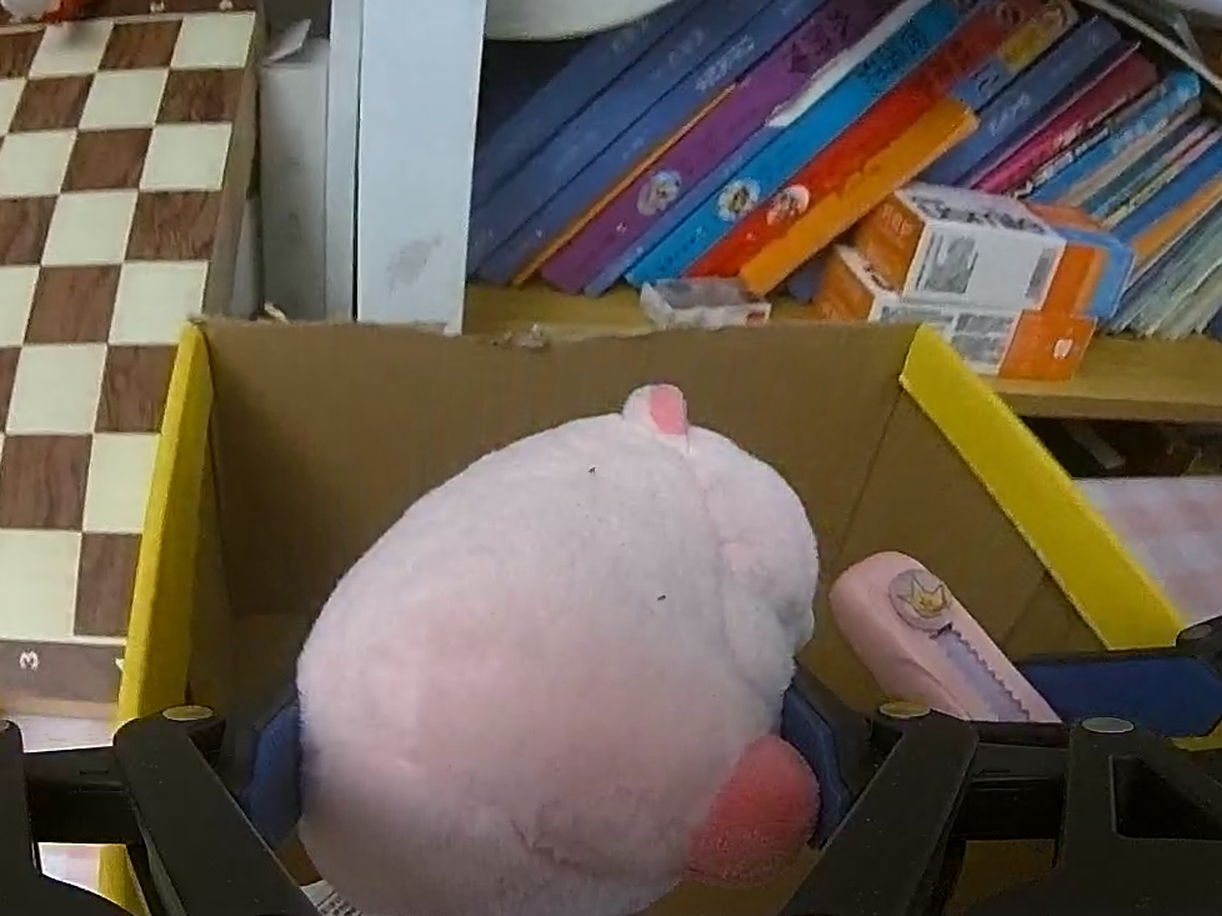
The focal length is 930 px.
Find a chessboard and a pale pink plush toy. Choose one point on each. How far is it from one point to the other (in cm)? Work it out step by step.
Chessboard: pixel (34, 353), depth ≈ 26.2 cm
Pale pink plush toy: pixel (560, 680), depth ≈ 10.6 cm
Difference across the image ≈ 17.4 cm
Depth difference = 26.2 − 10.6 = 15.6 cm
Total distance = √(difference across the image² + depth difference²) = √(17.4² + 15.6²) = 23.4 cm
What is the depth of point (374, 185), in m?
0.30
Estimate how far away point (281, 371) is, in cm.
25.9
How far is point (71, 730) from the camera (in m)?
0.24
